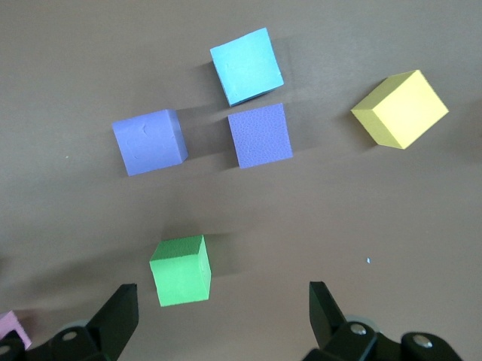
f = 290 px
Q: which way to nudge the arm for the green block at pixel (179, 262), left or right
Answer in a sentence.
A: With respect to the fingers, the green block at pixel (179, 262) is located on the left.
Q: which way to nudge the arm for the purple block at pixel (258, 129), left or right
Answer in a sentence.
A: With respect to the fingers, the purple block at pixel (258, 129) is located on the right.
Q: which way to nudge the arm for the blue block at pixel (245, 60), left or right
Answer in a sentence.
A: With respect to the fingers, the blue block at pixel (245, 60) is located on the right.
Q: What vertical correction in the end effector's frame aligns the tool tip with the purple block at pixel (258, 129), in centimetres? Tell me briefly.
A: Move the gripper 9.8 cm up.
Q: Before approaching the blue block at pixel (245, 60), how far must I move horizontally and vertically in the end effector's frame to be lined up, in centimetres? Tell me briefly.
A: You'd move 1.5 cm right and 16.8 cm up.
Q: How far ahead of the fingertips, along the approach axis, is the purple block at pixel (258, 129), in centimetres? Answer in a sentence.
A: Along where the gripper points, the separation between its tips and the purple block at pixel (258, 129) is 16.2 cm.
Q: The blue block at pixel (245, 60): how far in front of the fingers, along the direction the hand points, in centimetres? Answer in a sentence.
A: Moving straight along its axis, the tool tip reaches the level of the blue block at pixel (245, 60) after 15.6 cm.
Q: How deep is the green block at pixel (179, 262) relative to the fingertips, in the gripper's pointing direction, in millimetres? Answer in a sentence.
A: The gripper's remaining advance to be level with the green block at pixel (179, 262) is 174 mm.
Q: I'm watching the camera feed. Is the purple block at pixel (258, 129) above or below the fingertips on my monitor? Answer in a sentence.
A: In the picture, the purple block at pixel (258, 129) is above the fingertips.
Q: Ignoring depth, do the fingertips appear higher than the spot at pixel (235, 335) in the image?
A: Yes.
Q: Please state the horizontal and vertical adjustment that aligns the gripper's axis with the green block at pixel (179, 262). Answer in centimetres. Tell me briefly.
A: Shift 6.2 cm left and 5.6 cm down.
